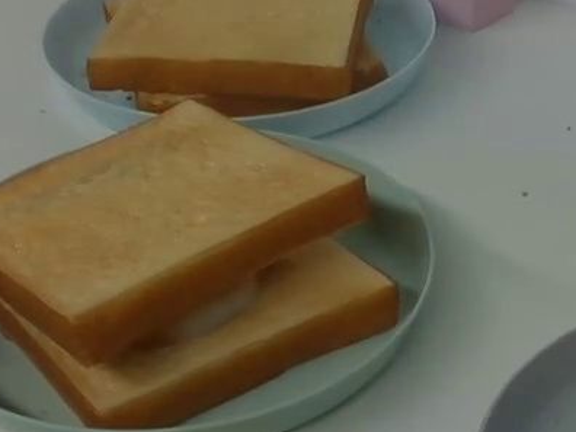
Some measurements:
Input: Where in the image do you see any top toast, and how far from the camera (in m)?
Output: (143,214), 0.474 m
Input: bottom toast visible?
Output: yes
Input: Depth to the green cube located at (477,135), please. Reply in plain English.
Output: I can't answer that: there isn't a green cube in the photo.
